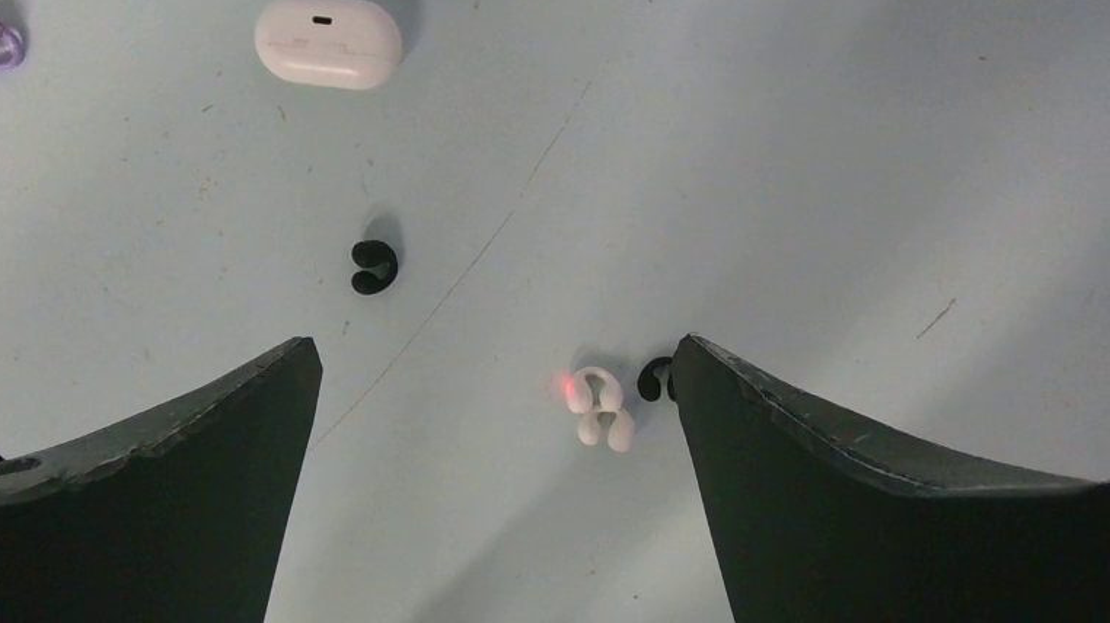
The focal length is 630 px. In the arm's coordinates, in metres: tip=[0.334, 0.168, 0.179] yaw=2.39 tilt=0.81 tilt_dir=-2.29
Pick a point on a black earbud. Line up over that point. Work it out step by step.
Black earbud: pixel (375, 255)
Going straight down, the gripper lands at: (507, 285)
Error right in the image ≈ -0.065 m
Error up in the image ≈ 0.015 m
Image right, in the arm's axes = (cos(yaw), sin(yaw)) = (cos(2.39), sin(2.39)) = (-0.731, 0.683)
Image up, in the arm's axes = (-sin(yaw), cos(yaw)) = (-0.683, -0.731)
Move = error right × image right + error up × image up = -0.065 × (-0.731, 0.683) + 0.015 × (-0.683, -0.731) = (0.037, -0.055) m
Target = tip + move = (0.334, 0.168) + (0.037, -0.055) = (0.371, 0.113) m
Distance to move = √(0.037² + (-0.055)²) = 0.066 m
Lined up already (within 0.02 m)? 0.066 ≥ 0.02, so no
